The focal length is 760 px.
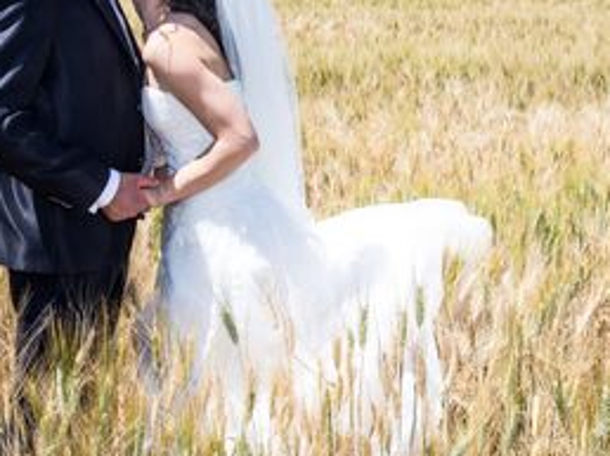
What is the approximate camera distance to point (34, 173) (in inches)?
89.5

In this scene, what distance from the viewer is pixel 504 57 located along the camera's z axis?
8.00 metres

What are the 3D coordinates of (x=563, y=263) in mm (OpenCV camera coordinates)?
(942, 133, 2701)

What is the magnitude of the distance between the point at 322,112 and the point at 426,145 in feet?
4.72

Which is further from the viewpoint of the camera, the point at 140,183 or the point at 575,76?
the point at 575,76

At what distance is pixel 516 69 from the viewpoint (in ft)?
24.7

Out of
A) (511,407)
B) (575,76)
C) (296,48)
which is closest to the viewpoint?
(511,407)

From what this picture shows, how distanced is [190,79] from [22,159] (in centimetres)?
59

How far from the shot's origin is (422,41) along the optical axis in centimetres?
953

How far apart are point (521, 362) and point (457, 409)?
9.2 inches

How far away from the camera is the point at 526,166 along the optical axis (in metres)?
4.20

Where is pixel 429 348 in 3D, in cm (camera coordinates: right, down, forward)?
(32, 29, 193)

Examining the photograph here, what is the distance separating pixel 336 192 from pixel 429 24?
794 cm

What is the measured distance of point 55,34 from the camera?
7.64ft

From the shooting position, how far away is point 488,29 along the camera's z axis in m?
10.8

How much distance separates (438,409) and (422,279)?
710mm

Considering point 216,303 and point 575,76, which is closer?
point 216,303

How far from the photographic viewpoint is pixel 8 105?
2.24m

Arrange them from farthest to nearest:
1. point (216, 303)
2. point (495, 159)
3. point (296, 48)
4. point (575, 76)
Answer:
1. point (296, 48)
2. point (575, 76)
3. point (495, 159)
4. point (216, 303)

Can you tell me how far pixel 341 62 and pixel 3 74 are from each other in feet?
19.3

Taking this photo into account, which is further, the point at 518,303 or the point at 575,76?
the point at 575,76

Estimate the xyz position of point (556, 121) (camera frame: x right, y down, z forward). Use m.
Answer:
(1.78, -0.74, 5.13)

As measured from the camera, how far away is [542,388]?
5.94ft
